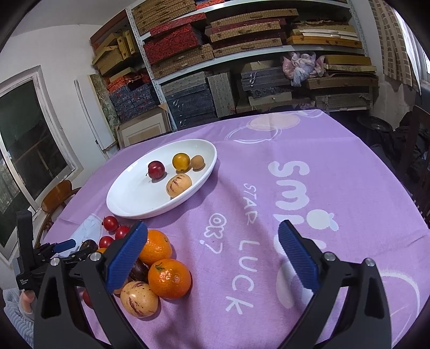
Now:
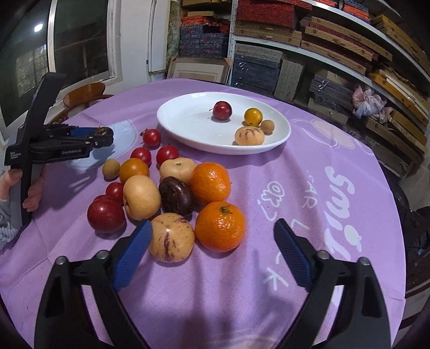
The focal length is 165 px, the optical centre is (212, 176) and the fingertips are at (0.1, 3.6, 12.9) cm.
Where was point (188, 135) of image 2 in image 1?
[133, 211]
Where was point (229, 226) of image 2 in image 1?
[167, 278]
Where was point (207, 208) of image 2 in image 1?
[149, 270]
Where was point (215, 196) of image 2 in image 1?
[155, 258]
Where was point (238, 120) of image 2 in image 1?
[173, 170]
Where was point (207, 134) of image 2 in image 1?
[148, 200]
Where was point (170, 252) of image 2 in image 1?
[137, 310]
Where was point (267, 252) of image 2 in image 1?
[222, 283]
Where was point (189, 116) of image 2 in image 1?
[134, 188]
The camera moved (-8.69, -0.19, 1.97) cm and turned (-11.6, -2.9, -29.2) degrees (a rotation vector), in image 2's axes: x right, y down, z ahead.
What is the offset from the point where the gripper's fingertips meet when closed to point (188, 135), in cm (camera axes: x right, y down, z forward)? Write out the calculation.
Same point in image 1: (133, 211)
Lens distortion: too large to triangulate
Depth by eye ≈ 27.6 cm
Right of the camera ≈ -4.2 cm
Down from the camera ≈ -7.1 cm
From the fingertips = (right, down, depth) - fingertips = (-4.2, -7.1, 27.6) - (0.1, 3.6, 12.9) = (-4.3, -10.7, 14.7) cm
Between the fingers? no
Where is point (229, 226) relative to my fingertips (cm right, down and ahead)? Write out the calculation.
Same point in image 1: (167, 278)
Lens distortion: too large to triangulate
Depth by eye ≈ 13.2 cm
Right of the camera = (x - centre x) × depth / focal length = (229 - 212) × 13.2 / 165 = 1.4 cm
Down from the camera = (y - centre y) × depth / focal length = (226 - 176) × 13.2 / 165 = 4.0 cm
From the fingertips = (right, down, depth) - fingertips = (1.4, 4.0, 13.2) - (0.1, 3.6, 12.9) = (1.3, 0.4, 0.3) cm
Between the fingers? yes
